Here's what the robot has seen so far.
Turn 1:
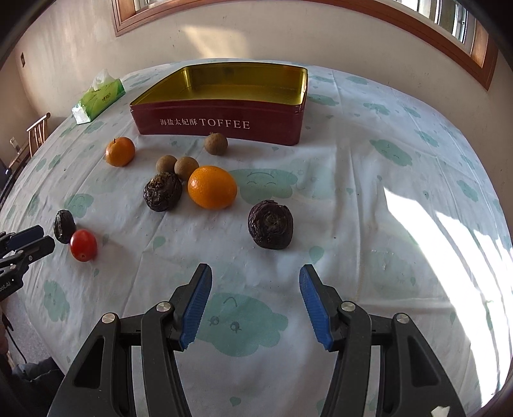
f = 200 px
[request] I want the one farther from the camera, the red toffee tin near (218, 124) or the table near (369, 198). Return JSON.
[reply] {"estimate": "red toffee tin"}
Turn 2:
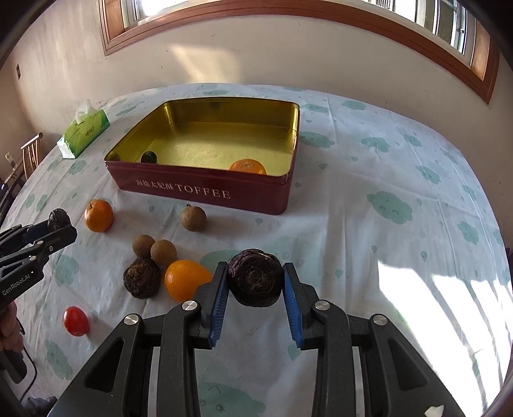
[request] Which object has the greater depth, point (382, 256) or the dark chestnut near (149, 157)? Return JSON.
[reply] {"estimate": "dark chestnut near (149, 157)"}
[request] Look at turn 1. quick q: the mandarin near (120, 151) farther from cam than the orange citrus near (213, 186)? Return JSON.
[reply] {"estimate": true}
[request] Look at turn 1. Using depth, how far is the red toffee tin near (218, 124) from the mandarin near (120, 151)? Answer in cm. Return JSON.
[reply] {"estimate_cm": 12.2}
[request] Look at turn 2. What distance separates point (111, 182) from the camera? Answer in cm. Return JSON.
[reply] {"estimate_cm": 23.7}
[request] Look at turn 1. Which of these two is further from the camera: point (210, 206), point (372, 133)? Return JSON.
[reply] {"estimate": "point (372, 133)"}
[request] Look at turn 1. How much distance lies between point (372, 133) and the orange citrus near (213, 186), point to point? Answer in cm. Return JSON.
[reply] {"estimate_cm": 23.7}
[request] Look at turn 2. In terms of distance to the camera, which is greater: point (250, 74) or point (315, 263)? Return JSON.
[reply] {"estimate": "point (250, 74)"}
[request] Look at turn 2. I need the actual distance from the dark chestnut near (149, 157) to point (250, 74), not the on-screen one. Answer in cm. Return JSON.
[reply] {"estimate_cm": 48.9}
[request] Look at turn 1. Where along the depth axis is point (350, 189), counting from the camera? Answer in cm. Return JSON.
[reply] {"estimate_cm": 17.5}
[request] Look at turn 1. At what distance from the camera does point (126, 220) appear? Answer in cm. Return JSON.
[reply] {"estimate_cm": 16.1}
